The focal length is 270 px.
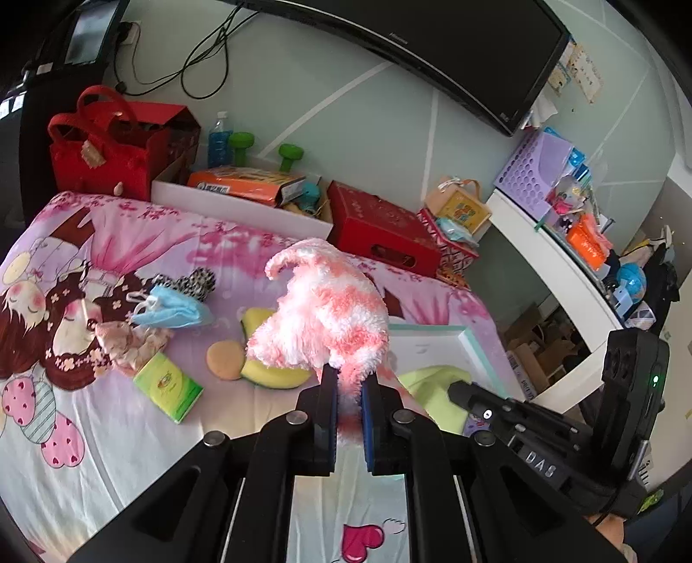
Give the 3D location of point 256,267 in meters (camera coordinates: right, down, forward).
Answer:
(-0.144, -0.049, 0.418)

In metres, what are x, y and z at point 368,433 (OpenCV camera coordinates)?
(0.007, 0.042, 0.075)

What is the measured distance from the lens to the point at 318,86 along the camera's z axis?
56.6 centimetres

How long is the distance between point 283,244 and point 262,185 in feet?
0.44

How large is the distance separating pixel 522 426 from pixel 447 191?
811mm

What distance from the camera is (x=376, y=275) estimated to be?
1.839 feet

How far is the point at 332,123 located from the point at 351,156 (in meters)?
0.13

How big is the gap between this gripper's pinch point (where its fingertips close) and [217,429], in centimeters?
19.0

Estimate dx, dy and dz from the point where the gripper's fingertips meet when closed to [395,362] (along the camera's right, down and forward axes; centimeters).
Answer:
(8.1, 6.7, 27.6)

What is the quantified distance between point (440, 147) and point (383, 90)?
276 millimetres

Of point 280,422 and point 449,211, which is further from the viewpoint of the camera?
point 449,211

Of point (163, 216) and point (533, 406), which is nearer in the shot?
point (533, 406)

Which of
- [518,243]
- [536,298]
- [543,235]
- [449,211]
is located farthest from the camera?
[536,298]

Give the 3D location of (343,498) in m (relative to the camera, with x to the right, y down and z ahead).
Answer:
(-0.001, 0.216, 0.228)

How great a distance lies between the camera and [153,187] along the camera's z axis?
401mm

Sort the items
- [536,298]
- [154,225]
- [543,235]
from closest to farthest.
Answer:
1. [154,225]
2. [543,235]
3. [536,298]

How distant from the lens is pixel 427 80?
1.705 ft

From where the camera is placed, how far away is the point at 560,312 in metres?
1.54

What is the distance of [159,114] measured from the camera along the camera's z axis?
34.1cm

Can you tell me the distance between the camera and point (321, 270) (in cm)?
11.5

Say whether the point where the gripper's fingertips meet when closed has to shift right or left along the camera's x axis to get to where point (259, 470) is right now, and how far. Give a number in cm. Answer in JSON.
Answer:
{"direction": "left", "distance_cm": 2.1}

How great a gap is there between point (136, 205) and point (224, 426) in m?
0.44

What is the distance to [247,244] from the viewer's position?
44.8 cm

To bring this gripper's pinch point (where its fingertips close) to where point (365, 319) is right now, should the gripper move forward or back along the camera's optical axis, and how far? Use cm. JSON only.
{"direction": "back", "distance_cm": 2.3}

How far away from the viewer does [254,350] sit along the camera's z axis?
0.369 ft

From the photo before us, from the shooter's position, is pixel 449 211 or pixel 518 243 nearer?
pixel 518 243

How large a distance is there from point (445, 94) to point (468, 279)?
0.90 m
